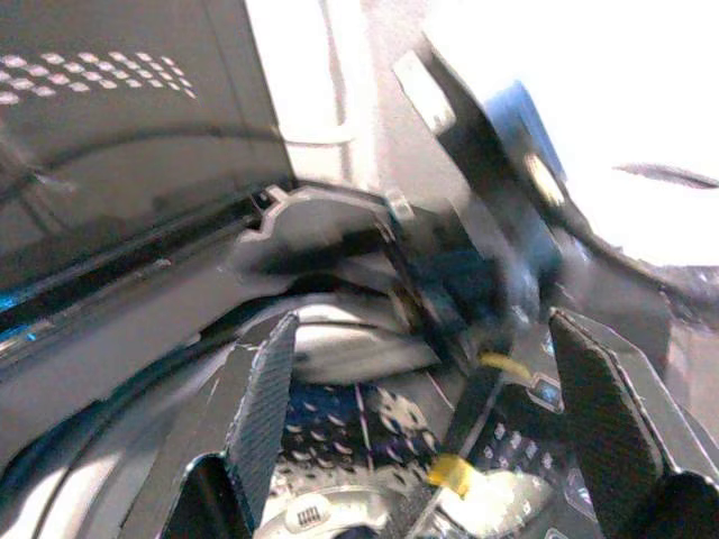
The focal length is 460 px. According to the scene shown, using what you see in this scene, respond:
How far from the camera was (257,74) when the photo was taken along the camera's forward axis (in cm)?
46.6

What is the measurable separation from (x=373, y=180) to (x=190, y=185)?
0.269 meters

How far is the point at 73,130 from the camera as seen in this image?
35.0 cm

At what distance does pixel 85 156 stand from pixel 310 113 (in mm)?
236

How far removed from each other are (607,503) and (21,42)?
0.410 meters

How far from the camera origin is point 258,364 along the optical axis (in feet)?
0.274

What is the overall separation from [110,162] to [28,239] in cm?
8.6

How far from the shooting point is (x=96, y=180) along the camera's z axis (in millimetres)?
373

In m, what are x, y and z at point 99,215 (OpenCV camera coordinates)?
(-0.222, -0.045, 0.384)

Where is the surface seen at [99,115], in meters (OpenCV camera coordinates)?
(-0.209, -0.122, 0.361)

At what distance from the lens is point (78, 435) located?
1.230 ft

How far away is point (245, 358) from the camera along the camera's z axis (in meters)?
0.085

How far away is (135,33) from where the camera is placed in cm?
36.4

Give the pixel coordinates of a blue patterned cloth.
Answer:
(348, 416)

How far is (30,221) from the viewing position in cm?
34.7

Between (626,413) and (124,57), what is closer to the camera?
(626,413)

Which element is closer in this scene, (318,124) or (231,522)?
(231,522)

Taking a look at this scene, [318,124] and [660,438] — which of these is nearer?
[660,438]
